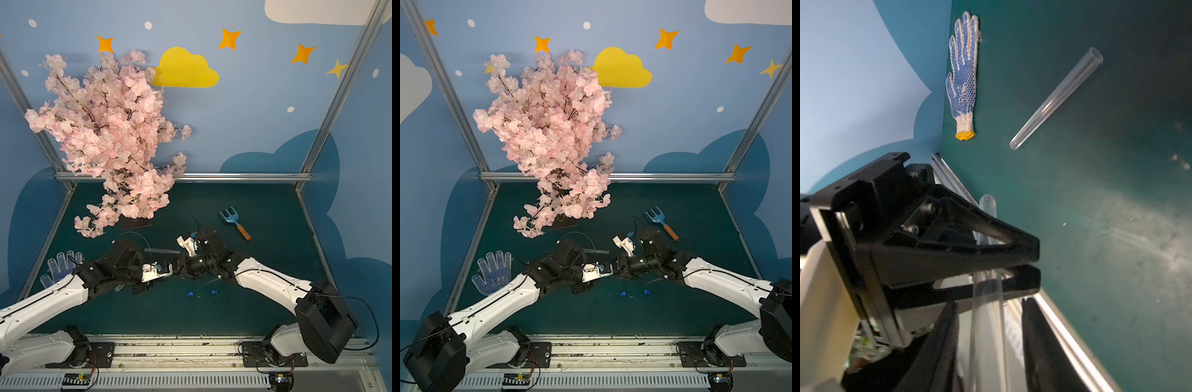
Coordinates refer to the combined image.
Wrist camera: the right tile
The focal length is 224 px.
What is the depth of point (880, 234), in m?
0.121
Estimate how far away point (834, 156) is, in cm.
57.7
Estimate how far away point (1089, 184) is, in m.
0.223
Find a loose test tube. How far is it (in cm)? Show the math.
Location: (1056, 99)
Opposite edges: (1015, 149), (1098, 52)
Apparent size = sqrt((1098 - 1015)**2 + (149 - 52)**2) = 128 px
Real size ~ 14.2 cm
Distance from the camera = focal length * real size / apparent size = 224 * 14.2 / 128 = 24.8 cm
